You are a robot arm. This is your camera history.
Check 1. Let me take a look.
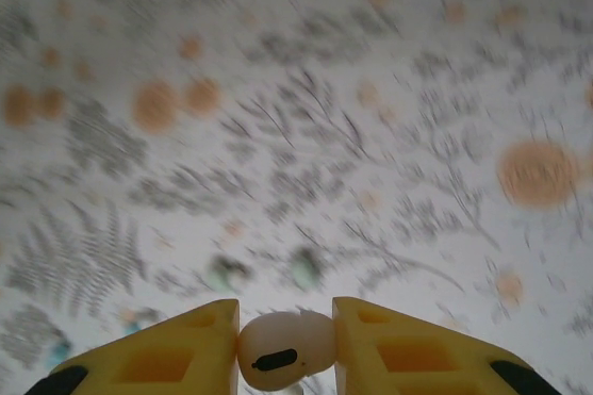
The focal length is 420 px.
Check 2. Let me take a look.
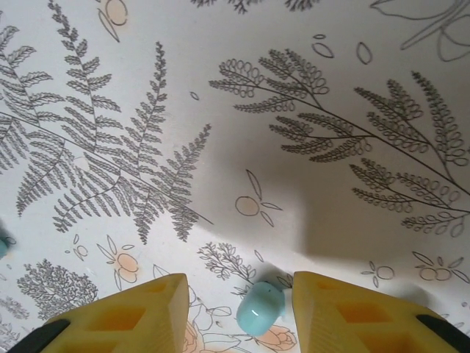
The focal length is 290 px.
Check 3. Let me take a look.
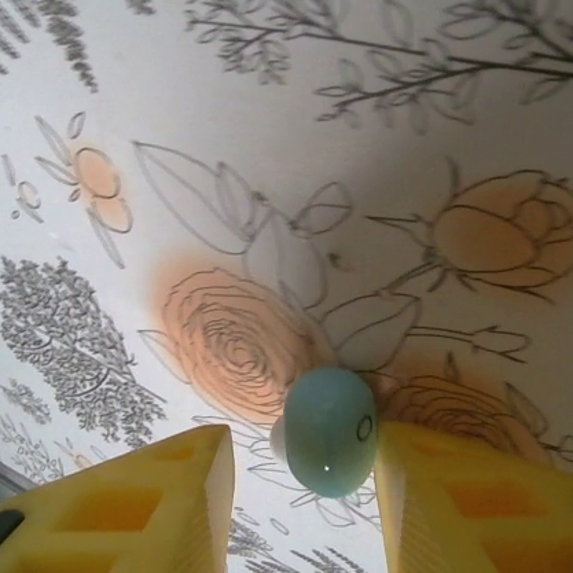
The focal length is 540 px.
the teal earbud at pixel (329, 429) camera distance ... 3.4 in
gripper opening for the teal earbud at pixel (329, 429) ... 0.6 in
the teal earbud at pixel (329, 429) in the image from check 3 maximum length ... 0.9 in
